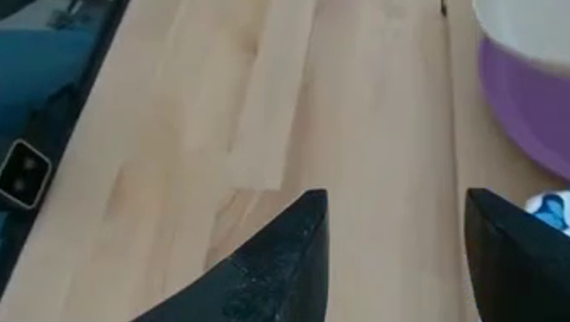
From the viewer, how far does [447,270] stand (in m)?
0.368

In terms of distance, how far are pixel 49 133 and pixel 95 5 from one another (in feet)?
2.593

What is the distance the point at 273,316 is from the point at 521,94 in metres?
0.367

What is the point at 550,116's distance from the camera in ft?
1.210

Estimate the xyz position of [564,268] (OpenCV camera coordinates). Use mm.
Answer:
(37, 14, 69)

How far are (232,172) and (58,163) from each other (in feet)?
0.503

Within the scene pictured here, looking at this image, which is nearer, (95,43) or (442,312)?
(442,312)

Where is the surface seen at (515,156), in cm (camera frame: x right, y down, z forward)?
(17.3, -0.3, 39.5)

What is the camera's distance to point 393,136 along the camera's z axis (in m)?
0.426

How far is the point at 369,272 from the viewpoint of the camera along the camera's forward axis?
381 mm

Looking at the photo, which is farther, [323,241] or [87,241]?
[87,241]

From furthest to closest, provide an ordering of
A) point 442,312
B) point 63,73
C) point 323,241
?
point 63,73
point 442,312
point 323,241

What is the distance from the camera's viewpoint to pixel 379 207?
40.1cm

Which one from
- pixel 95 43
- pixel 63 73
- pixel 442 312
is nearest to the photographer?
pixel 442 312

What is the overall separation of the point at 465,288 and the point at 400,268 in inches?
1.80

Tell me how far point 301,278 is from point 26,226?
438 mm

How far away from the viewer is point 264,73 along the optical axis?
19.11 inches

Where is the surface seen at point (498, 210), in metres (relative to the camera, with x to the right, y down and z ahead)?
(0.037, 0.009, 0.091)

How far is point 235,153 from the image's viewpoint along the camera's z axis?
0.453 metres

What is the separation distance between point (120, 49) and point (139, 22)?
35mm

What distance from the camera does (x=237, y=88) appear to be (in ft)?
1.590

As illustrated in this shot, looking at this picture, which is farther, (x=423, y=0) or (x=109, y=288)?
(x=423, y=0)

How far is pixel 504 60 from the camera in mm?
388
